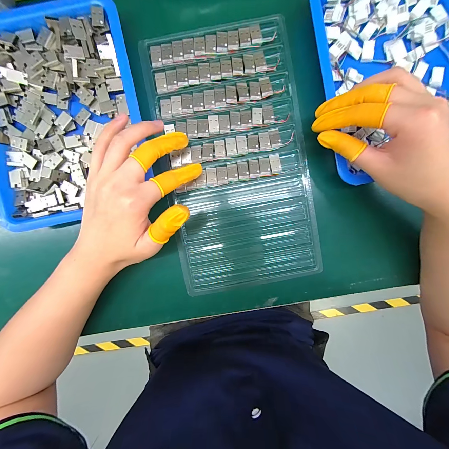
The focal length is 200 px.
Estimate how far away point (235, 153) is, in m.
0.230
